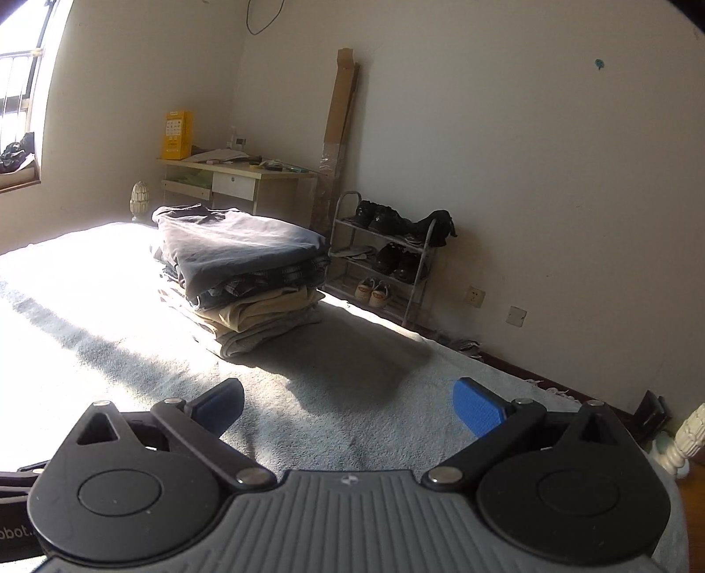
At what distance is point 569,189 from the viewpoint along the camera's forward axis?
3.762 ft

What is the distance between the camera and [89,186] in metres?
1.20

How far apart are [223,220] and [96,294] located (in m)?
0.32

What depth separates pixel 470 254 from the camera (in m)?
1.42

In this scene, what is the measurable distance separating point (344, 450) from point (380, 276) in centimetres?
122.3

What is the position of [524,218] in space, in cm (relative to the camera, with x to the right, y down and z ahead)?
(76.9, -36.6, 127.1)

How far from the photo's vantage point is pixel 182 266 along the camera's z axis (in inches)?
15.22

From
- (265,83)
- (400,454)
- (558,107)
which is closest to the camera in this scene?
(400,454)

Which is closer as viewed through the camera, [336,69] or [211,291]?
[211,291]

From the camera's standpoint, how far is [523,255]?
1.32m

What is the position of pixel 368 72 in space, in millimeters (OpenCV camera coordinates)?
(93, -1147, 1357)

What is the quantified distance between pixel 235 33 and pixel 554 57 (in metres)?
1.86

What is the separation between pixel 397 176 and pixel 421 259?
1.511ft

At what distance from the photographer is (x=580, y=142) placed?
1.06 meters

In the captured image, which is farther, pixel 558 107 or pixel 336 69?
pixel 336 69

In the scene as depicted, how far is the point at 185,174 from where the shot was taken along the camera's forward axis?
147.9 cm

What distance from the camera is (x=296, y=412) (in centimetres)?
39.6

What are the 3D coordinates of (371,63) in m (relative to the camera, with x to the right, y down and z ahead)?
(0.108, -1.193, 1.334)

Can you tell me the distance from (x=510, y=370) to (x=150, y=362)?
153.5cm

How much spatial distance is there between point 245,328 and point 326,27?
70.27 inches

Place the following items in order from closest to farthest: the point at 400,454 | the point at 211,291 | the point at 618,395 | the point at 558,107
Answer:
the point at 400,454, the point at 211,291, the point at 558,107, the point at 618,395

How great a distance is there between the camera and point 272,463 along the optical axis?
12.62 inches
